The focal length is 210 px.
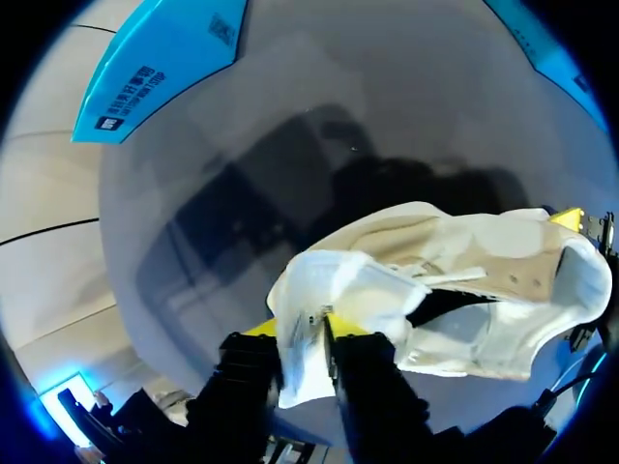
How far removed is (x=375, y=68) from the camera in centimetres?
13.4

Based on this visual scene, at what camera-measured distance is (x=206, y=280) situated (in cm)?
23.2

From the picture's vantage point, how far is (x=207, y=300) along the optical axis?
0.781 ft

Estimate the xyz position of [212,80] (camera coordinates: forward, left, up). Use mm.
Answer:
(185, 124, 202)

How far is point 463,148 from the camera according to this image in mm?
125

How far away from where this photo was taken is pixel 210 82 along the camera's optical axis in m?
0.19

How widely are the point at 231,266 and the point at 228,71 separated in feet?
0.79

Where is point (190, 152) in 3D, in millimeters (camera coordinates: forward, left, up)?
(210, 147, 106)

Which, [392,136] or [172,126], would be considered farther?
[172,126]

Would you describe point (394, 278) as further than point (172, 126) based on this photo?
No

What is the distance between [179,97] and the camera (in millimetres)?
206

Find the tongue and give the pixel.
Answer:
(318, 291)

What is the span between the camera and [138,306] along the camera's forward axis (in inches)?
13.28

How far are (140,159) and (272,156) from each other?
27.7cm

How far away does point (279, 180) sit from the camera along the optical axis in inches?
7.12

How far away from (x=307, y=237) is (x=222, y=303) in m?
0.14

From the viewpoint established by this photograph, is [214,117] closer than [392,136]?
No

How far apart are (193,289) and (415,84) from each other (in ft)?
1.15
